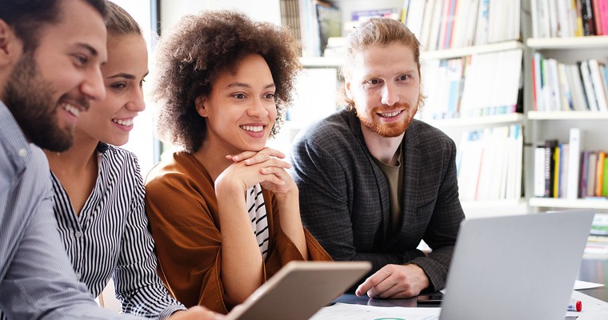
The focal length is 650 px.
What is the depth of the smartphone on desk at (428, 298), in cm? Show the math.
Edge pixels: (416, 302), (443, 297)
Physical span ≈ 6.0 cm
Apparent span = sqrt((443 - 416)^2 + (302 - 297)^2) = 27 px
Distance from the camera = focal length * physical span / apparent span = 650 * 6.0 / 27 = 144.4 cm
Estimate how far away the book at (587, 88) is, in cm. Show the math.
Edge pixels: (582, 61), (593, 110)
Physical span ≈ 23.3 cm
Apparent span = sqrt((593 - 582)^2 + (110 - 61)^2) = 50 px
Distance from the camera = focal length * physical span / apparent span = 650 * 23.3 / 50 = 302.9 cm
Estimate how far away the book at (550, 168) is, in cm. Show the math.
Edge pixels: (551, 139), (551, 197)
Physical span ≈ 26.8 cm
Apparent span = 197 - 139 = 58 px
Distance from the camera = focal length * physical span / apparent span = 650 * 26.8 / 58 = 300.3 cm
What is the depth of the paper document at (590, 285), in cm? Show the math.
Edge pixels: (574, 285), (604, 285)
Physical span ≈ 7.6 cm
Apparent span = 604 - 574 = 30 px
Distance from the camera = focal length * physical span / apparent span = 650 * 7.6 / 30 = 164.7 cm
